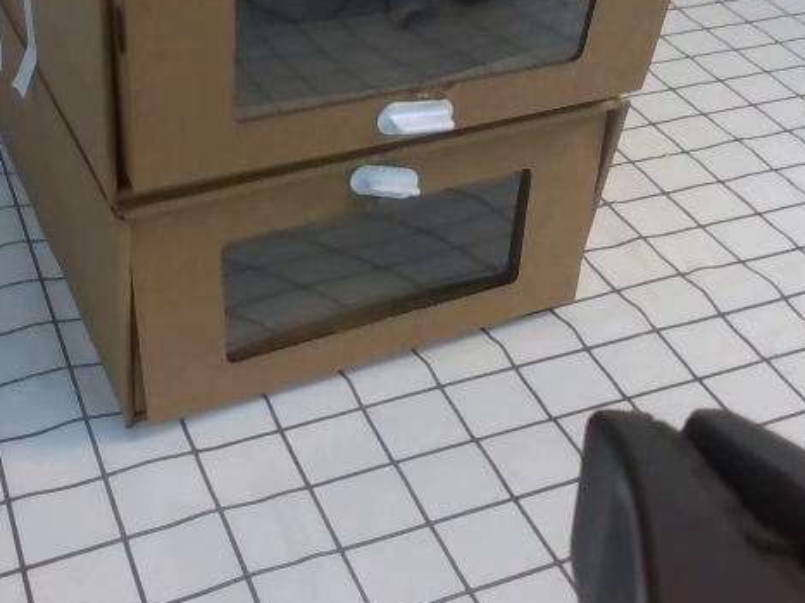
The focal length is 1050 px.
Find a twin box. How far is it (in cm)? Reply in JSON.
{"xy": [302, 83], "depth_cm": 45.5}
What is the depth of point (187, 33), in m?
0.410
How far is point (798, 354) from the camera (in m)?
0.610
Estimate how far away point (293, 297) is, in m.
0.541
